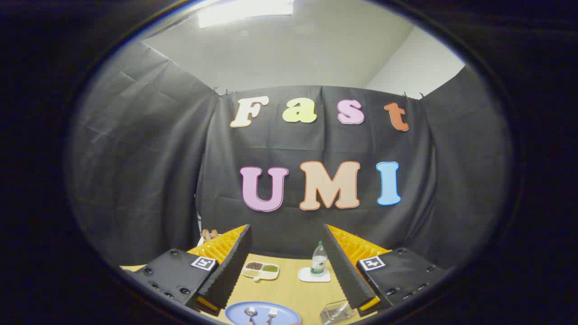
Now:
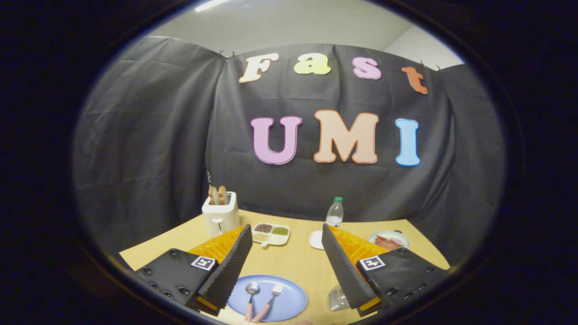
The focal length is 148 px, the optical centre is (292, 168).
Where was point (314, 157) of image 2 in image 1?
[299, 205]
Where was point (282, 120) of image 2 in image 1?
[269, 170]
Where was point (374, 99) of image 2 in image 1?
[356, 146]
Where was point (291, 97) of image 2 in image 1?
[279, 148]
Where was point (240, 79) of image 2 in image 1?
[231, 123]
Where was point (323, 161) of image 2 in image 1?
[309, 209]
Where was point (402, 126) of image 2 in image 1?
[383, 169]
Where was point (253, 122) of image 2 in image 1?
[242, 170]
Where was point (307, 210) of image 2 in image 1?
[294, 251]
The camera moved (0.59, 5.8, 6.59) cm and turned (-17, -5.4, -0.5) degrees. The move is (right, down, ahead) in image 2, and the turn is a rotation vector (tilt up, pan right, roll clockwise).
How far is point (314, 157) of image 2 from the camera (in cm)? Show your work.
Match in image 1: (299, 205)
Lens distortion: too large to triangulate
Depth by eye ≈ 75.5 cm
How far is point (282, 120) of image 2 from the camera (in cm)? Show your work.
Match in image 1: (269, 170)
Lens distortion: too large to triangulate
Depth by eye ≈ 77.2 cm
